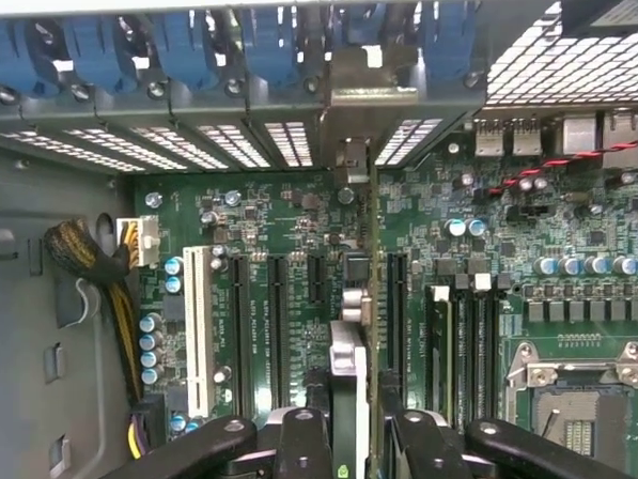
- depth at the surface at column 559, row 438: 21.5 cm
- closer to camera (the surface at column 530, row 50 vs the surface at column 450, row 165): the surface at column 530, row 50
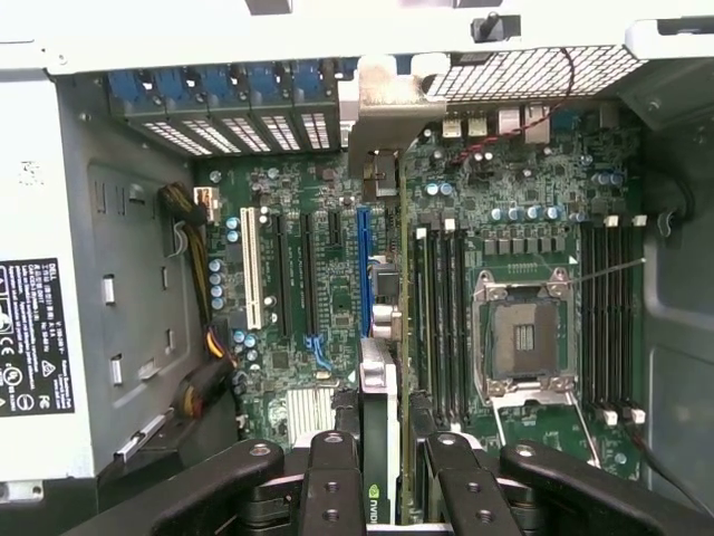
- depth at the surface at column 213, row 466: 9.3 cm
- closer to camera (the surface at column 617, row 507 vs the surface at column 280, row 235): the surface at column 617, row 507
